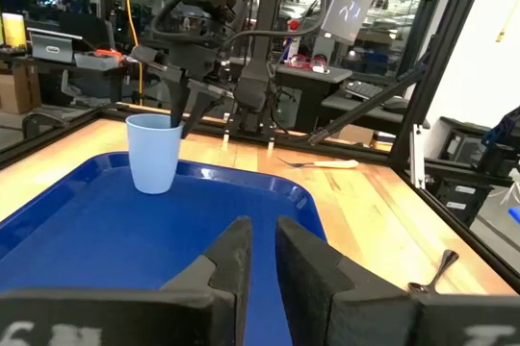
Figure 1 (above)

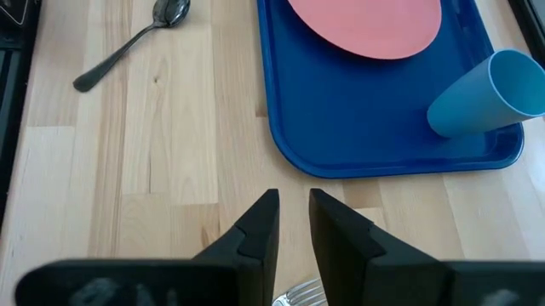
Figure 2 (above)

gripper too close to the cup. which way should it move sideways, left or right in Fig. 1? right
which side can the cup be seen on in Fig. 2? right
